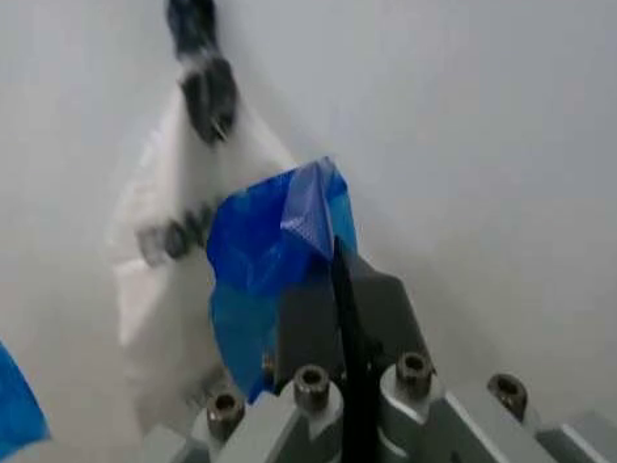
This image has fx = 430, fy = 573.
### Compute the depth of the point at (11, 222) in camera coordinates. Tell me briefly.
About 19.3 inches from the camera.

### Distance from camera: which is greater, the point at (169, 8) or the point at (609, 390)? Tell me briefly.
The farther one is the point at (609, 390).

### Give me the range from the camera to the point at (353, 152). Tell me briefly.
That's 17.0 inches.

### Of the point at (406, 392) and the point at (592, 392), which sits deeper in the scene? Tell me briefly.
The point at (592, 392) is the farther one.

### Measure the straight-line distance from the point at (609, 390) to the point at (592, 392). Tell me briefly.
Best guess: 0.7 inches.

